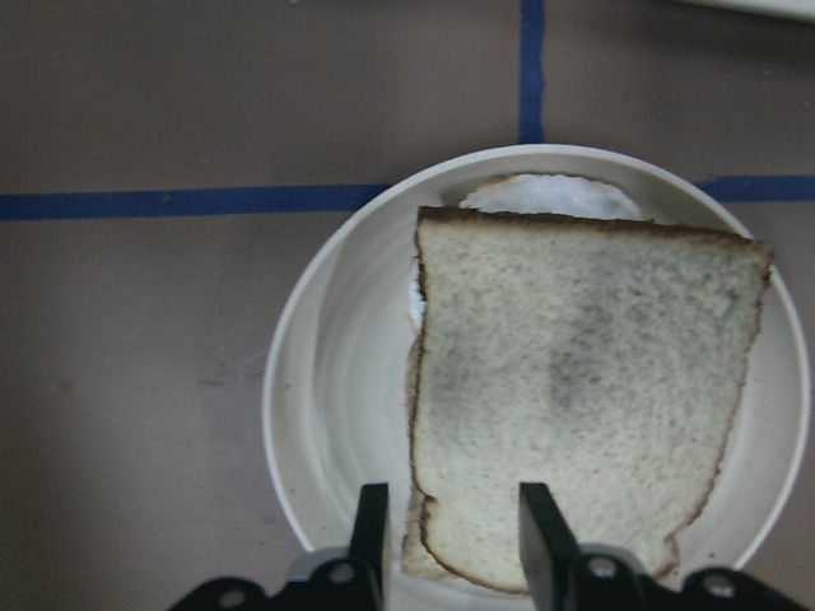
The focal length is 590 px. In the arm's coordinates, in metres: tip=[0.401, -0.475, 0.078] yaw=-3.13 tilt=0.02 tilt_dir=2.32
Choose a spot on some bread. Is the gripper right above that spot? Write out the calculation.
Bread: pixel (583, 344)
Going straight down, the gripper lands at: (442, 455)
Offset right in the image ≈ 0.044 m
Offset up in the image ≈ 0.040 m
Image right, in the arm's axes = (cos(yaw), sin(yaw)) = (cos(-3.13), sin(-3.13)) = (-1.000, -0.012)
Image up, in the arm's axes = (-sin(yaw), cos(yaw)) = (0.012, -1.000)
Move = offset right * image right + offset up * image up = 0.044 * (-1.000, -0.012) + 0.040 * (0.012, -1.000) = (-0.044, -0.041) m
Goal = tip + move = (0.401, -0.475) + (-0.044, -0.041) = (0.357, -0.516) m
Distance to move = sqrt((-0.044)^2 + (-0.041)^2) = 0.060 m
Lined up (within 0.02 m)? 0.060 >= 0.02, so no
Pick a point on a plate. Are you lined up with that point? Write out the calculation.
Plate: pixel (335, 410)
Going straight down, the gripper lands at: (442, 455)
Offset right in the image ≈ -0.040 m
Offset up in the image ≈ 0.008 m
Image right, in the arm's axes = (cos(yaw), sin(yaw)) = (cos(-3.13), sin(-3.13)) = (-1.000, -0.012)
Image up, in the arm's axes = (-sin(yaw), cos(yaw)) = (0.012, -1.000)
Move = offset right * image right + offset up * image up = -0.040 * (-1.000, -0.012) + 0.008 * (0.012, -1.000) = (0.040, -0.008) m
Goal = tip + move = (0.401, -0.475) + (0.040, -0.008) = (0.441, -0.483) m
Distance to move = sqrt(0.040^2 + (-0.008)^2) = 0.041 m
Lined up (within 0.02 m)? 0.041 >= 0.02, so no
